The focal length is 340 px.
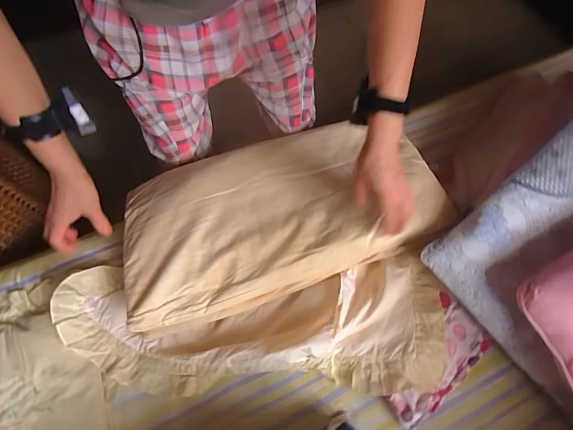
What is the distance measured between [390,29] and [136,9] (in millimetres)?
383

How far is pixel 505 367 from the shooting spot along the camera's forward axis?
0.576 meters

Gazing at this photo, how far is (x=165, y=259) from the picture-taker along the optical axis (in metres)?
0.608

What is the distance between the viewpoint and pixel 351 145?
69.8 cm

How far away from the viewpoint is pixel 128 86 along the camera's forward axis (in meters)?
0.645

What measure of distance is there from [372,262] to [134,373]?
466mm

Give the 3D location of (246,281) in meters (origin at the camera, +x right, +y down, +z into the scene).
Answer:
(-0.068, 0.117, 0.596)

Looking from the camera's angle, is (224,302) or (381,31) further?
(224,302)

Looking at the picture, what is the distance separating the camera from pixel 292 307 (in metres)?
0.627

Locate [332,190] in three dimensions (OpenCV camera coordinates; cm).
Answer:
(9.2, -4.9, 67.3)

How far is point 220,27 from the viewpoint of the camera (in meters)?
0.601

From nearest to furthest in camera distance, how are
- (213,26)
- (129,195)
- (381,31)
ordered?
(381,31) → (213,26) → (129,195)

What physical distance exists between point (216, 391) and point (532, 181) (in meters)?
0.643

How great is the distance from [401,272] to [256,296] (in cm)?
26.7

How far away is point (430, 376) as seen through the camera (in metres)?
0.530

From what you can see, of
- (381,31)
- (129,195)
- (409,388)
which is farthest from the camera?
(129,195)

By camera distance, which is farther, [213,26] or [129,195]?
[129,195]

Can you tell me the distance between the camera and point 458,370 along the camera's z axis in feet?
1.849

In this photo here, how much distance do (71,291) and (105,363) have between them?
0.464 ft

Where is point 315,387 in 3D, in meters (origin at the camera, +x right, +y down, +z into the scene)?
(0.052, 0.303, 0.596)

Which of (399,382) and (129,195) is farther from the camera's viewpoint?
(129,195)

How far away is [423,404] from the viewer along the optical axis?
1.721 ft

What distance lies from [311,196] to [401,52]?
298 millimetres
